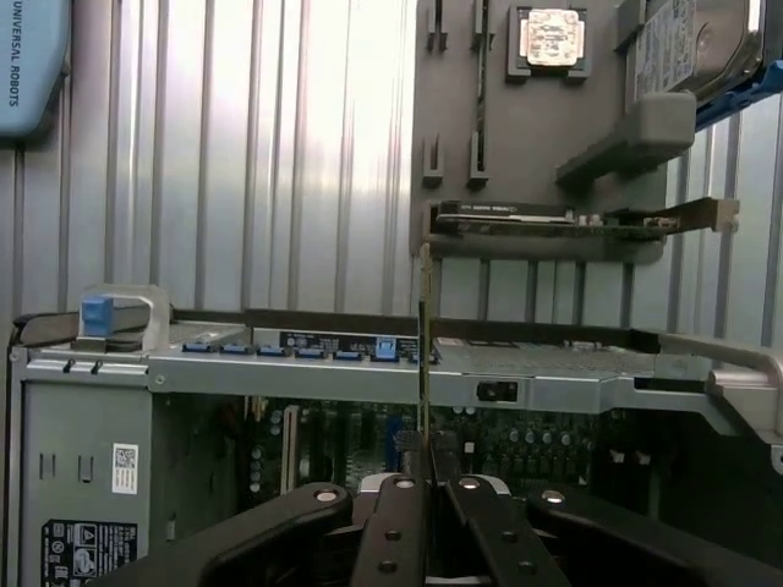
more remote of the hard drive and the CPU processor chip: the CPU processor chip
